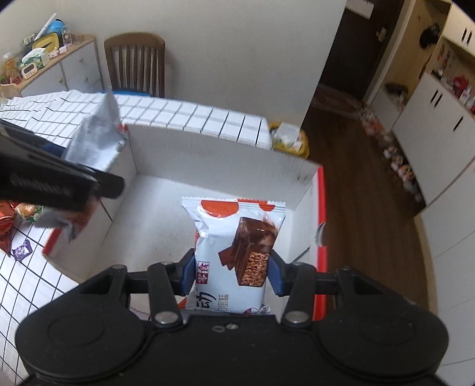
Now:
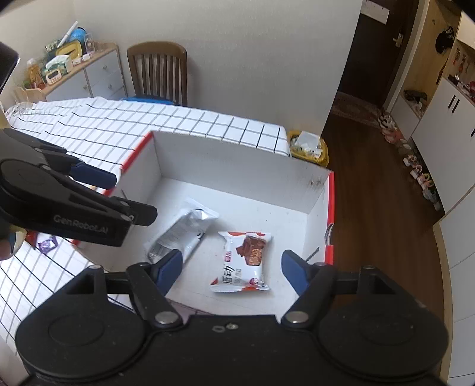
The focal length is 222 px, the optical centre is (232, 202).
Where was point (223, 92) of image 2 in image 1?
[202, 84]
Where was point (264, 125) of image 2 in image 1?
[245, 116]
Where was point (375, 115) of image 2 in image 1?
[355, 107]
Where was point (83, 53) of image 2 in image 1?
[60, 45]
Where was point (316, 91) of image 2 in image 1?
[297, 83]
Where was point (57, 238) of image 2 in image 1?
[31, 243]
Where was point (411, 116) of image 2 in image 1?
[391, 109]
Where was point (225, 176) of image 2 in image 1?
[205, 172]
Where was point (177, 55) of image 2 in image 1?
[155, 46]
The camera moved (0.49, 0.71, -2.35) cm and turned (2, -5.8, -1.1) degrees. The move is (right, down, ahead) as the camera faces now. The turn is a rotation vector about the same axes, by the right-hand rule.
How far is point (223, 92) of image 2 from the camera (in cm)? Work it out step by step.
Same point in image 1: (202, 84)
Lens distortion: too large to triangulate
Depth by eye ≈ 113.6 cm
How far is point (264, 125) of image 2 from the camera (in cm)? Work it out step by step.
Same point in image 1: (245, 116)
Lens distortion: small
Corrected for the turn = (245, 116) rotated by (-2, 5.8, 1.1) degrees = (269, 124)
Disparity in x = 269 - 264 = 5 px, too small to triangulate
Depth by eye ≈ 50.2 cm
